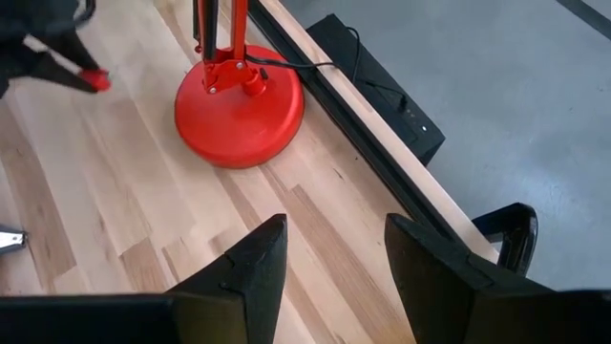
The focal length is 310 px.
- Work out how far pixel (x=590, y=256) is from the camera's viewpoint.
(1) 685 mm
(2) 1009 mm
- 2
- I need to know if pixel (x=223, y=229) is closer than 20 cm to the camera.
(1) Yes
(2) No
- 2
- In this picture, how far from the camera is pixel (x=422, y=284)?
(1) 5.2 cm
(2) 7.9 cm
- 2
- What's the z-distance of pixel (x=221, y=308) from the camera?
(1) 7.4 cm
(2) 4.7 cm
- 2
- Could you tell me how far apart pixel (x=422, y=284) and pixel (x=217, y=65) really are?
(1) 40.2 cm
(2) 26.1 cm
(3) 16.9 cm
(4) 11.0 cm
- 2
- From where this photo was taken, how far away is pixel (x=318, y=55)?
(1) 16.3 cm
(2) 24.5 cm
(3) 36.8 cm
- 3
